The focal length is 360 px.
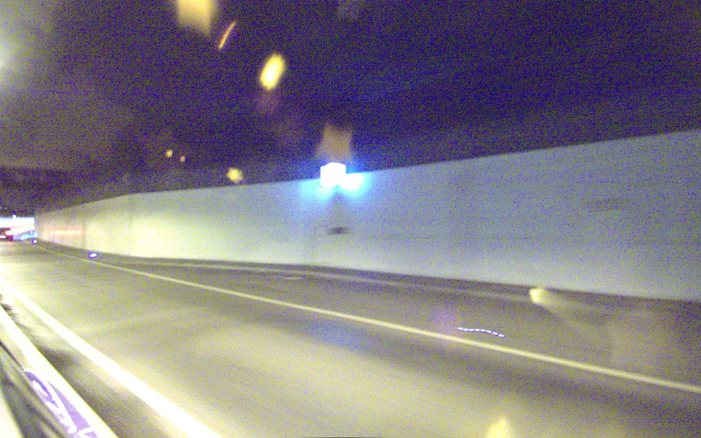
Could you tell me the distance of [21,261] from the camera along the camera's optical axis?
50.5 feet

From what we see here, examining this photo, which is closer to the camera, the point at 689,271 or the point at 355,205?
the point at 689,271

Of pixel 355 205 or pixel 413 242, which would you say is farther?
pixel 355 205

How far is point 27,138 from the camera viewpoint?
14.6 m

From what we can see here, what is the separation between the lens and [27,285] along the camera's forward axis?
29.6ft

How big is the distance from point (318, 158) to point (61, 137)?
10830 millimetres

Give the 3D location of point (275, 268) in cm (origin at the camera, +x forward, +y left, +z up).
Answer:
(1134, 216, -154)

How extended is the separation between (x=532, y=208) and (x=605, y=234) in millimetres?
1321

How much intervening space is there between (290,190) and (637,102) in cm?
923

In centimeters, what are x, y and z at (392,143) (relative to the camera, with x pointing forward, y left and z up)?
(986, -129, 196)

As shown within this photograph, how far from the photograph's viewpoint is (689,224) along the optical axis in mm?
6015

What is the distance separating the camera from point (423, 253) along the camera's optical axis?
9208 millimetres

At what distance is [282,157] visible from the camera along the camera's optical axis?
494 inches

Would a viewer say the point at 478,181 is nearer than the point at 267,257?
Yes

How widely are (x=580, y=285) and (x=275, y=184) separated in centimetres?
930

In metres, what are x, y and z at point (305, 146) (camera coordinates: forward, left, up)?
(12.12, 1.31, 2.30)

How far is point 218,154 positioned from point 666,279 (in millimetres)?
13394

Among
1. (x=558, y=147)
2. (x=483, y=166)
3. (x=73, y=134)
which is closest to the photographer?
(x=558, y=147)

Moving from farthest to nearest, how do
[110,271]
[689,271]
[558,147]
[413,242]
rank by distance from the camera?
[110,271], [413,242], [558,147], [689,271]

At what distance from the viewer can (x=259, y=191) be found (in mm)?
13010

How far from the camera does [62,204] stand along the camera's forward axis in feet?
92.8

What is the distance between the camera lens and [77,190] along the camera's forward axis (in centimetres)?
2393

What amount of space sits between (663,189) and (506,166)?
265cm
